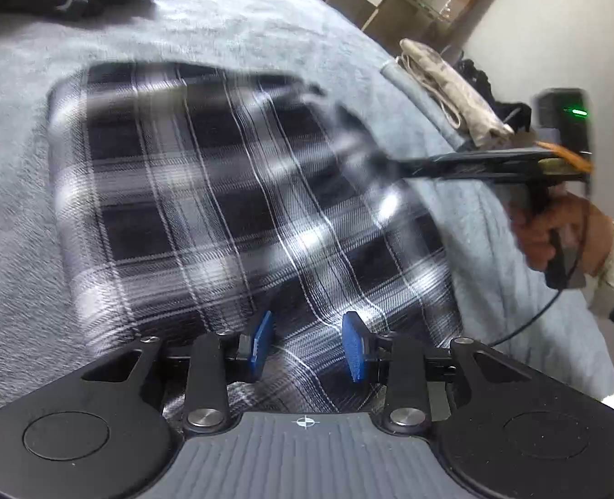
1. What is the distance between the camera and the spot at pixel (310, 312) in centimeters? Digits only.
18.3
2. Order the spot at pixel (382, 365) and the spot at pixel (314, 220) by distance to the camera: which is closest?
spot at pixel (382, 365)
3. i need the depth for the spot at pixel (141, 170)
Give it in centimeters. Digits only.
16.1
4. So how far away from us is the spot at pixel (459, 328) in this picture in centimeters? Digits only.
25.2
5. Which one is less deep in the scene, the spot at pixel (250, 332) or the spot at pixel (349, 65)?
spot at pixel (250, 332)
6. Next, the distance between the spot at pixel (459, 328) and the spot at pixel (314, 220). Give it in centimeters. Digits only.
15.0
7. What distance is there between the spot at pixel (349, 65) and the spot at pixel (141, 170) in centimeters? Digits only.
43.2
